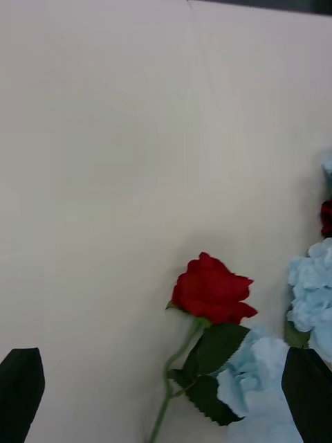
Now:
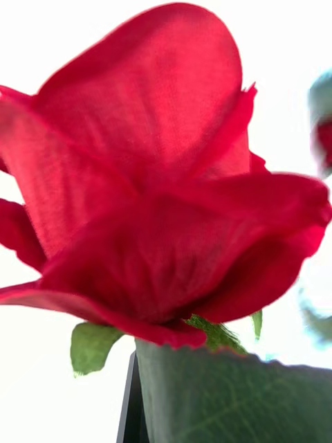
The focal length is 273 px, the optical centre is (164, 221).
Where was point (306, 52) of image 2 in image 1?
out of view
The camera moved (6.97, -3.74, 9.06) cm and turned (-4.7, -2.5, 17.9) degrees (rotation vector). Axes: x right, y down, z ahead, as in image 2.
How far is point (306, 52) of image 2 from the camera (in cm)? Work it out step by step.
In image 1: out of view, so can't triangulate
Depth ≈ 33.6 cm
